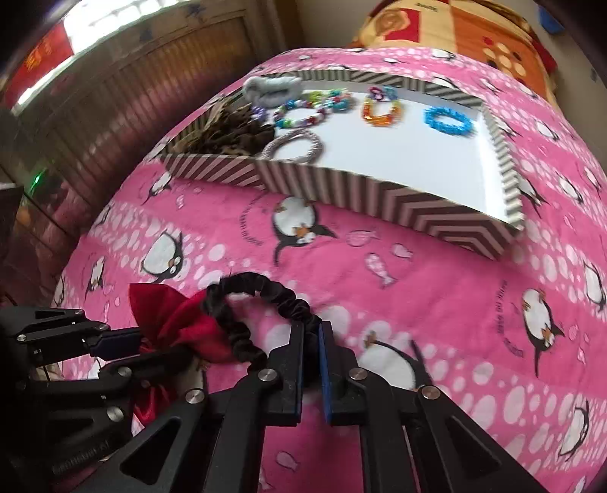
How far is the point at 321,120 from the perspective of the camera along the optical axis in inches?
8.78

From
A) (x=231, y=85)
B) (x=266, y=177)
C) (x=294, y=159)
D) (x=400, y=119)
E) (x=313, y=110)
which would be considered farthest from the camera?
(x=231, y=85)

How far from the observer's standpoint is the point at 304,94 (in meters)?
0.263

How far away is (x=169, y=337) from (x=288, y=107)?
0.943ft

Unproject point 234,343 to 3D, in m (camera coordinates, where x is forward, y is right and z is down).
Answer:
(0.116, -0.038, 0.040)

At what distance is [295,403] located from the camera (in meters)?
0.068

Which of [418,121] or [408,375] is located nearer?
[408,375]

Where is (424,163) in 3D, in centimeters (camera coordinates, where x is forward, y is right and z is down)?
(17.0, 10.3, -9.2)

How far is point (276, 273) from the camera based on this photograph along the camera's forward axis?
0.147 meters

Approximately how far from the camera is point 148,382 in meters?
0.091

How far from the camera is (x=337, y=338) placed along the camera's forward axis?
0.122 metres

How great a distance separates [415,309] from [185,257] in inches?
6.56

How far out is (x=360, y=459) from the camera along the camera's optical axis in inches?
3.47

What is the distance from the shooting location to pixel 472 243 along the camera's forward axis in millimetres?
119

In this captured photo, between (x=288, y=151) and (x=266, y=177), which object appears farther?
(x=288, y=151)

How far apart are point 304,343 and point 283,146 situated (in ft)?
0.620

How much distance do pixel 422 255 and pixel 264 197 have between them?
0.126 meters
